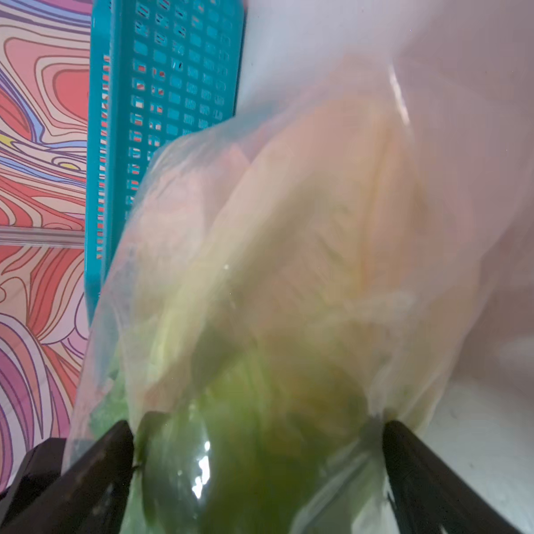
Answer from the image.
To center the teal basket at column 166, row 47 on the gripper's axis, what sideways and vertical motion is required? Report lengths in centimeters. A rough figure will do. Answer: You'd move 7 cm left and 13 cm up.
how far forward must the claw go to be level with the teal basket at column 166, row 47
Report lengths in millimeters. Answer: 210 mm in the pointing direction.
